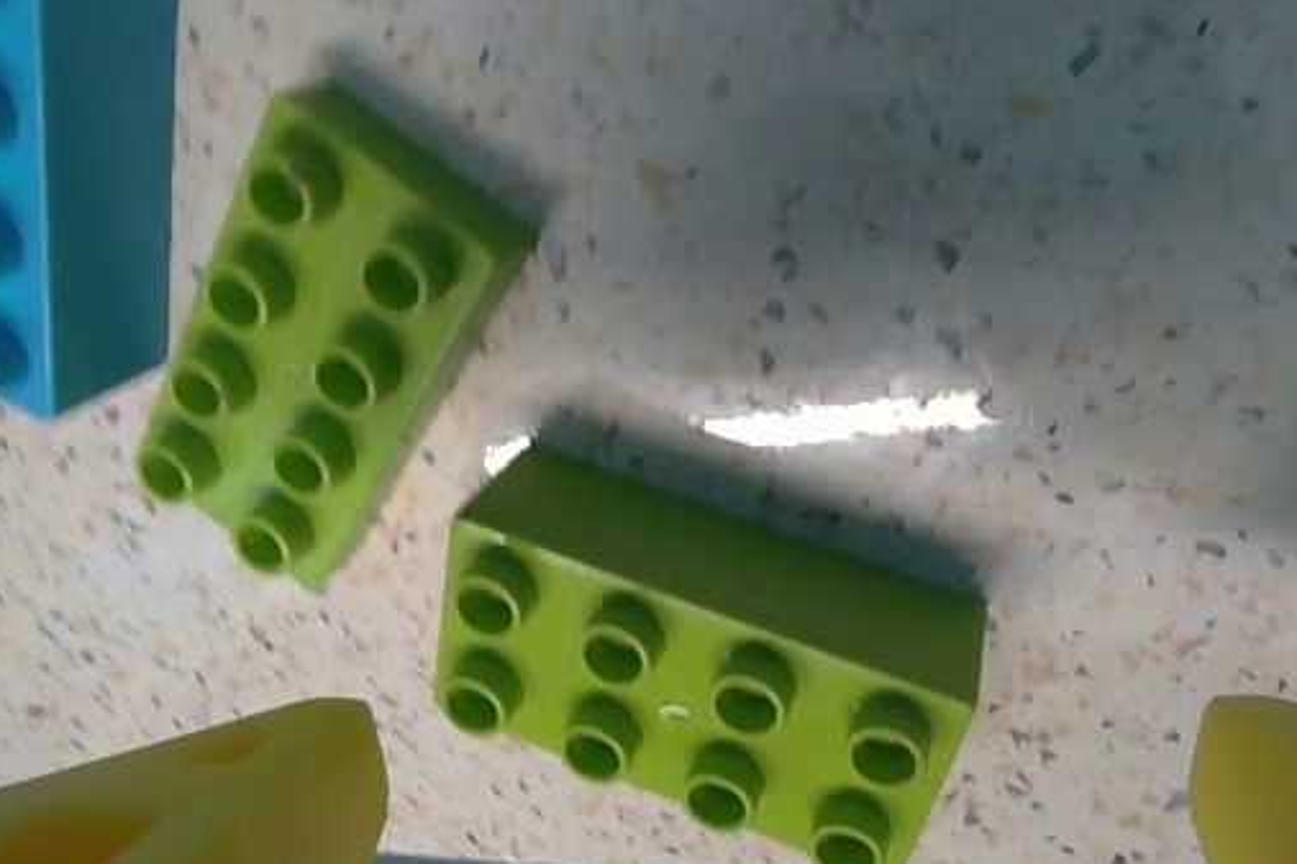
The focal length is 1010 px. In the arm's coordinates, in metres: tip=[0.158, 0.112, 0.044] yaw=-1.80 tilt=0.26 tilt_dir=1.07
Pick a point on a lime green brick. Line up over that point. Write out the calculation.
Lime green brick: pixel (716, 675)
Spot straight below the gripper: (835, 602)
Error right in the image ≈ -0.012 m
Error up in the image ≈ -0.008 m
Image right, in the arm's axes = (cos(yaw), sin(yaw)) = (cos(-1.80), sin(-1.80)) = (-0.227, -0.974)
Image up, in the arm's axes = (-sin(yaw), cos(yaw)) = (0.974, -0.227)
Move = error right × image right + error up × image up = -0.012 × (-0.227, -0.974) + (-0.008) × (0.974, -0.227) = (-0.005, 0.014) m
Goal = tip + move = (0.158, 0.112) + (-0.005, 0.014) = (0.153, 0.126) m
Distance to move = √((-0.005)² + 0.014²) = 0.015 m
Lined up before the move (within 0.02 m)? 0.015 < 0.02, so yes
